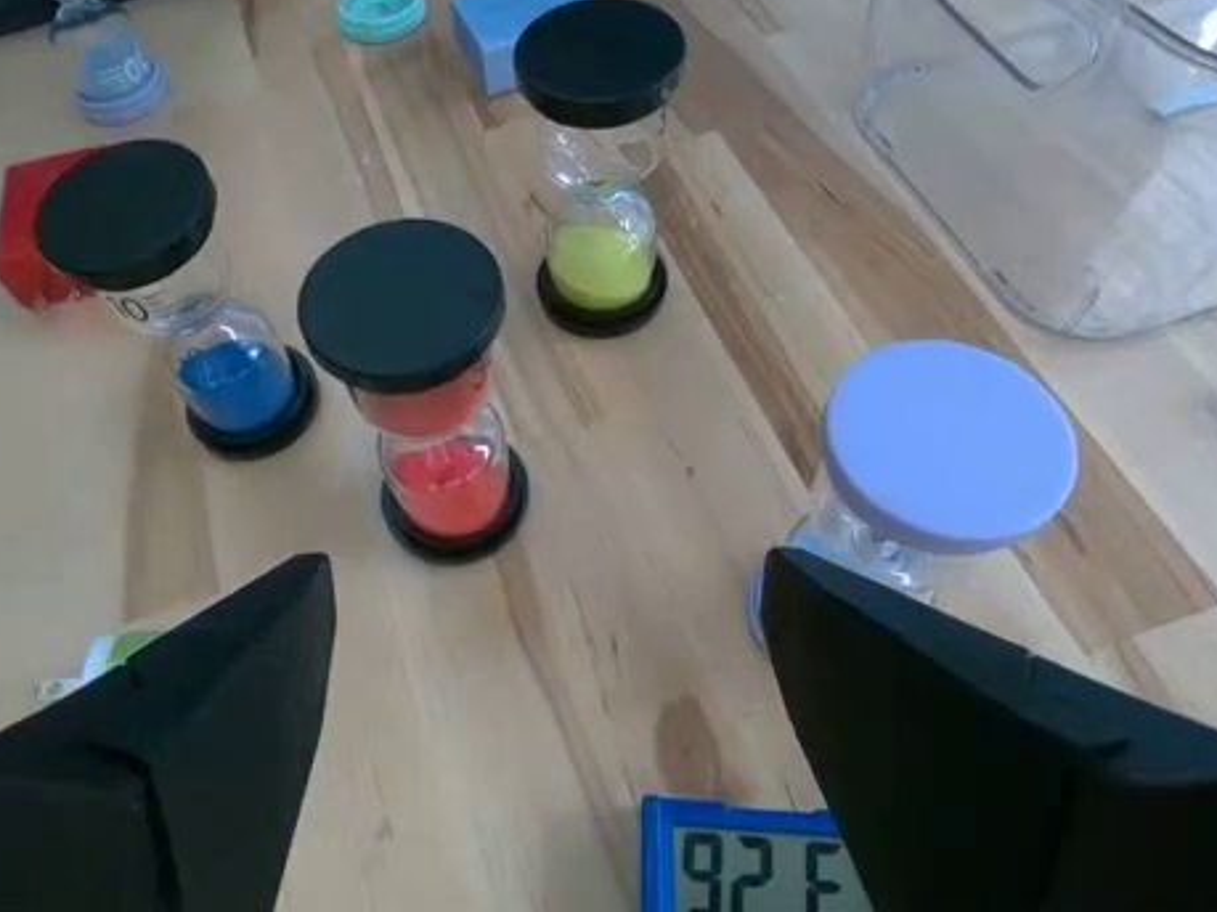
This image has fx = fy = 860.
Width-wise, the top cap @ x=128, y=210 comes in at 4 centimeters.
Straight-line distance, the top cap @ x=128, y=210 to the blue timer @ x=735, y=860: 22 centimeters.
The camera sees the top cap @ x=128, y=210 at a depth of 22 centimeters.
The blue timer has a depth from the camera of 20 centimeters.
